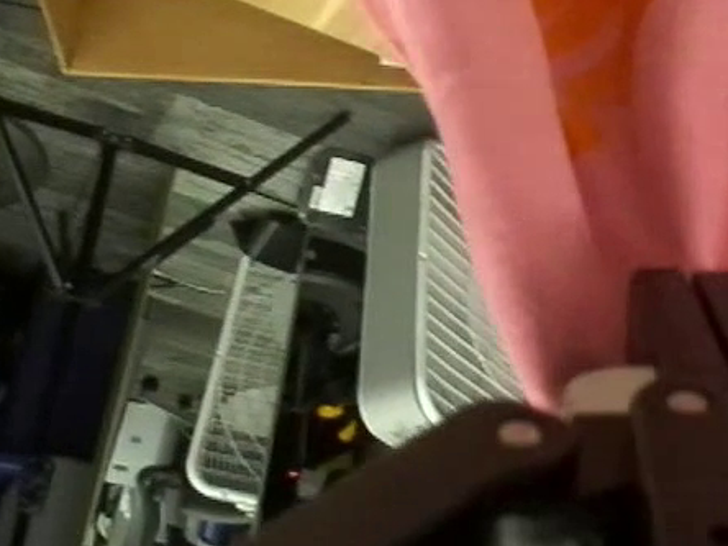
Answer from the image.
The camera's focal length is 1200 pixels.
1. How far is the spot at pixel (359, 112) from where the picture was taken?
82.6 in
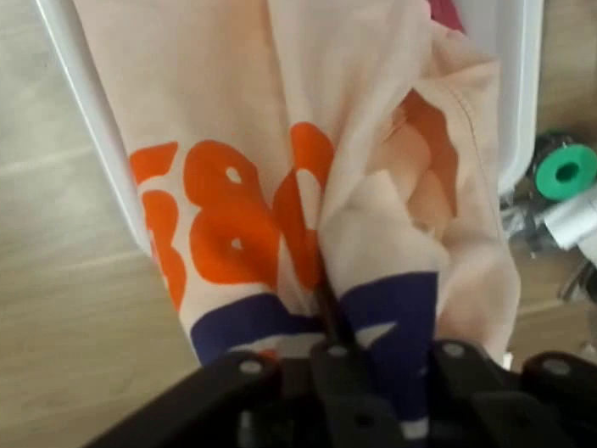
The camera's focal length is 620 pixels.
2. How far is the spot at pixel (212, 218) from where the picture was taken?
6.3 in
